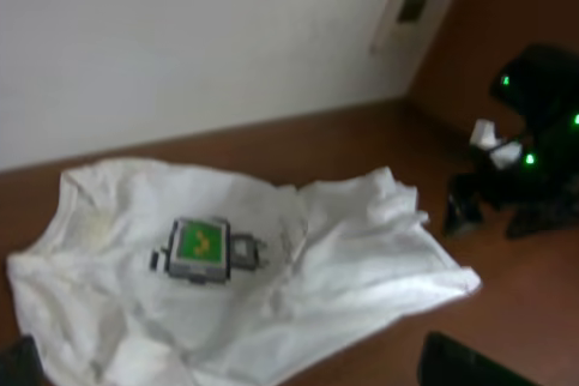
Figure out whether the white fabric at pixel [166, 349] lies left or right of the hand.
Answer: Left.
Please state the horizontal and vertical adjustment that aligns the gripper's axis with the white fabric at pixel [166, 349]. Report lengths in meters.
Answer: 0.067m to the left, 0.220m down.
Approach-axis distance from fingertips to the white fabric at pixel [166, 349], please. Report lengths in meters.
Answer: 0.223m.
